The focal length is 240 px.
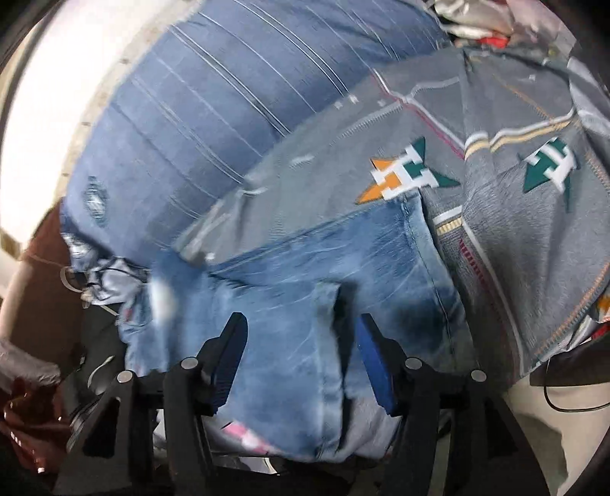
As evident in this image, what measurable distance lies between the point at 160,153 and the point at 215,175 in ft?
0.52

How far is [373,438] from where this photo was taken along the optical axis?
0.437ft

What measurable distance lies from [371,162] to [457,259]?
15.3 cm

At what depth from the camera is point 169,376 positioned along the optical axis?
6.5 centimetres

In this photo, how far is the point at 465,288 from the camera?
0.472 feet

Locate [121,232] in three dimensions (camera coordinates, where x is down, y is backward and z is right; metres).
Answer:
(-0.071, -0.561, -0.550)

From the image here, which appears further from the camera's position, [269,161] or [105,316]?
[105,316]

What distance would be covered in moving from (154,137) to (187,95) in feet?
0.42

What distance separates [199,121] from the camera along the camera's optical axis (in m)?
0.41

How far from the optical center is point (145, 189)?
49.3 cm

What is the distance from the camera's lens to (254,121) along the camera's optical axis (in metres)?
0.42

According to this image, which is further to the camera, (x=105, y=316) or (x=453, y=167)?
(x=105, y=316)

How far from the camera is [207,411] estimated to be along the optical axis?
6.2 cm

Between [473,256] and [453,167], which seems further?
[453,167]

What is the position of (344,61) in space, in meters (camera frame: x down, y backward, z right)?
(-0.375, -0.333, 0.083)

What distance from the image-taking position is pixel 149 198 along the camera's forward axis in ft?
1.66

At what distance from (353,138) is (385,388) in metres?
0.31

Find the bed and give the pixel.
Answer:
[515, 172]
